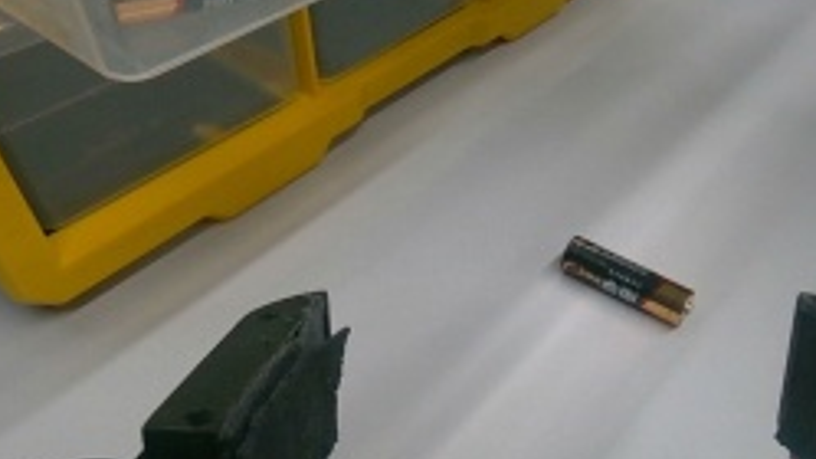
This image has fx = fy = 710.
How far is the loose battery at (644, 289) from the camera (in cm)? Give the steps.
Real size ≈ 5.2 cm
Opposite edges: (564, 249), (690, 312)
Apparent size = √((690 - 564)² + (312 - 249)²) = 141 px
Depth = focal length · real size / apparent size = 710 · 5.2 / 141 = 26.2 cm
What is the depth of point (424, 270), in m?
0.273
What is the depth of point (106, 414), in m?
0.224
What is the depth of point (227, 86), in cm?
26.6
